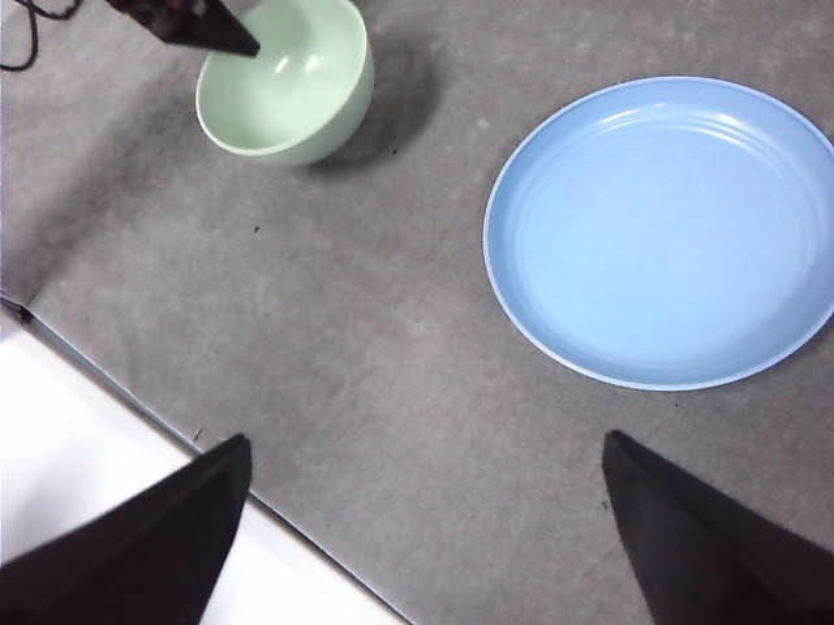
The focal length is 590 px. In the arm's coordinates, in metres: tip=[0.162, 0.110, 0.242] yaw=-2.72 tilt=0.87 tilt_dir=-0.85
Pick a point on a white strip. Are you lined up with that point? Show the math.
White strip: pixel (91, 444)
Spot straight below the gripper: (564, 538)
Offset right in the picture ≈ -0.328 m
Offset up in the picture ≈ 0.068 m
Picture right, in the arm's axes = (cos(yaw), sin(yaw)) = (cos(-2.72), sin(-2.72)) = (-0.912, -0.409)
Picture up, in the arm's axes = (-sin(yaw), cos(yaw)) = (0.409, -0.912)
Move = offset right × picture right + offset up × picture up = -0.328 × (-0.912, -0.409) + 0.068 × (0.409, -0.912) = (0.327, 0.072) m
Target = tip + move = (0.162, 0.110) + (0.327, 0.072) = (0.489, 0.182) m
Length of the move = √(0.327² + 0.072²) = 0.335 m
Lined up (within 0.02 m)? 0.335 ≥ 0.02, so no
